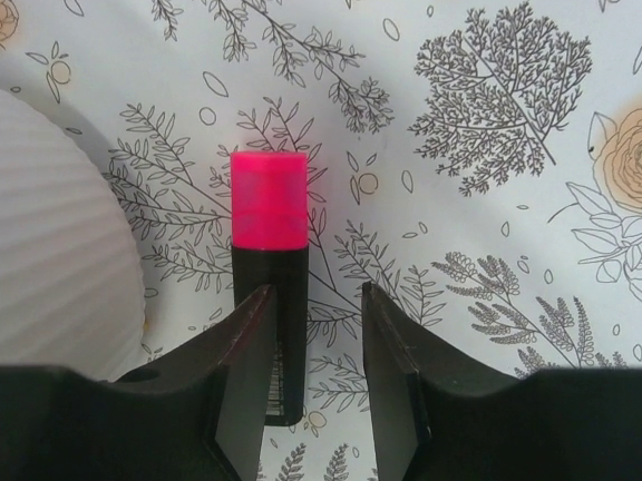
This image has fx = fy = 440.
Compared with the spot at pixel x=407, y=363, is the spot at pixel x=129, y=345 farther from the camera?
Yes.

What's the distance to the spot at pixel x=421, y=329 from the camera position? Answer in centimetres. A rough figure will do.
10 centimetres.

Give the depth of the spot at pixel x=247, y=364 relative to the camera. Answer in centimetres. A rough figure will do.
10 centimetres.

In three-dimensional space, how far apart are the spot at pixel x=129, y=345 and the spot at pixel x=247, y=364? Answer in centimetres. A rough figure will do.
7 centimetres.

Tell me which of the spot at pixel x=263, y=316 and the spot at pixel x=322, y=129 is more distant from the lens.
The spot at pixel x=322, y=129.

